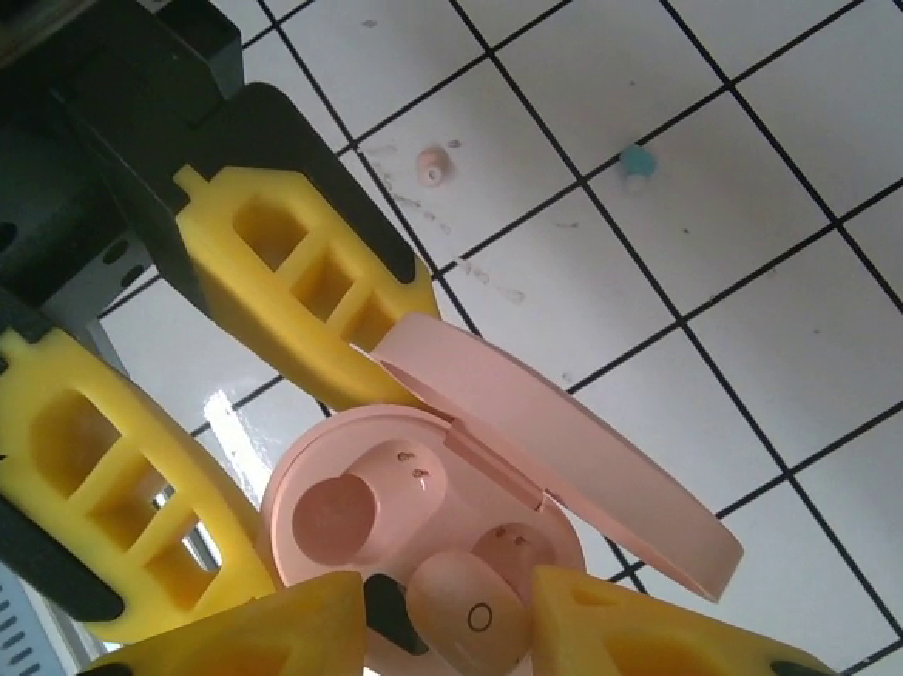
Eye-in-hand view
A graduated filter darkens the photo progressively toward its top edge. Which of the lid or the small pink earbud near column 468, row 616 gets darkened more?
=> The lid.
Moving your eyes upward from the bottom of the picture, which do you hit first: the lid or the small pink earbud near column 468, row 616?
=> The small pink earbud.
